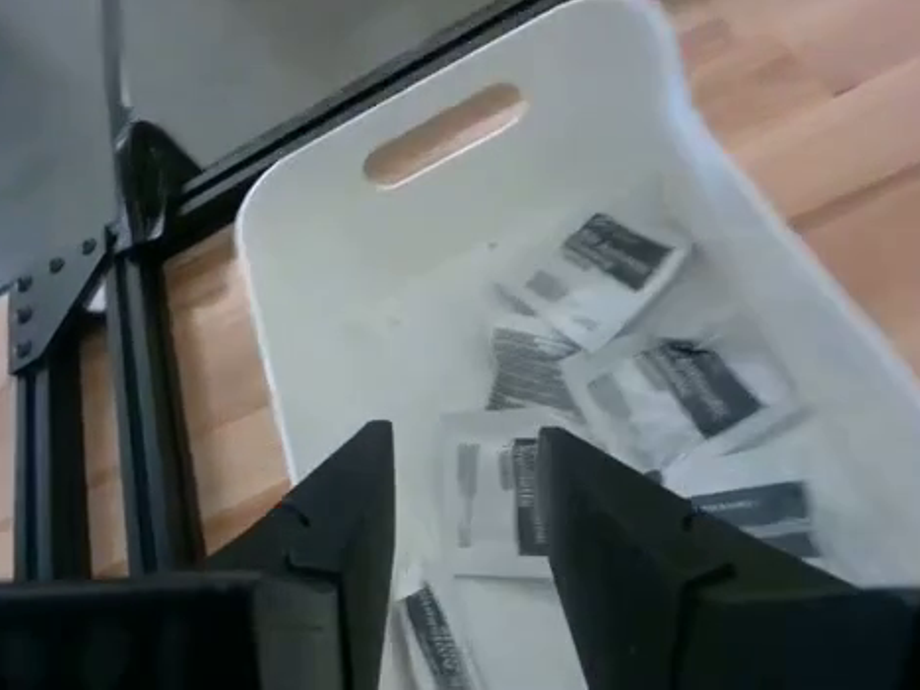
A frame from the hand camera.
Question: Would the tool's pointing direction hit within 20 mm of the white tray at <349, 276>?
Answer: No

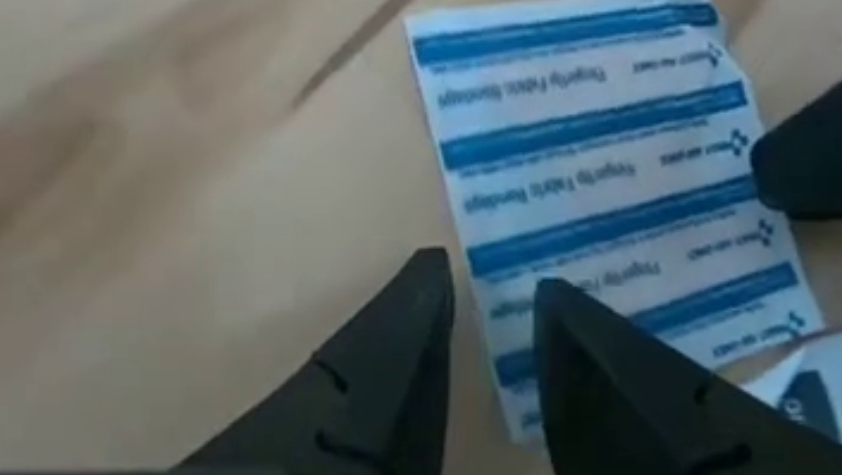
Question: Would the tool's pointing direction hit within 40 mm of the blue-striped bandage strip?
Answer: Yes

